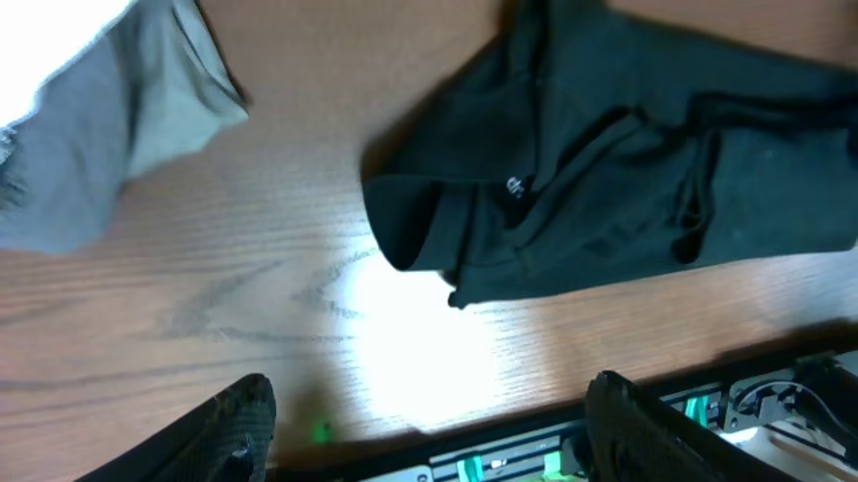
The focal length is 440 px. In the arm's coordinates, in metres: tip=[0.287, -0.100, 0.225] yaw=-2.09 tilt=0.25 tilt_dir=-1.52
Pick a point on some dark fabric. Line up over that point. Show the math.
Dark fabric: pixel (626, 154)
Spot straight below the gripper: (365, 192)
Gap right in the picture ≈ 0.183 m
Gap up in the picture ≈ 0.025 m
Picture right, in the arm's axes = (cos(yaw), sin(yaw)) = (cos(-2.09), sin(-2.09)) = (-0.496, -0.868)
Picture up, in the arm's axes = (-sin(yaw), cos(yaw)) = (0.868, -0.496)
Move = gap right · picture right + gap up · picture up = 0.183 · (-0.496, -0.868) + 0.025 · (0.868, -0.496) = (-0.069, -0.171) m
Target = tip + move = (0.287, -0.100) + (-0.069, -0.171) = (0.218, -0.271) m
Distance to move = √((-0.069)² + (-0.171)²) = 0.184 m
Lined up before moving (within 0.02 m)? 0.184 ≥ 0.02, so no
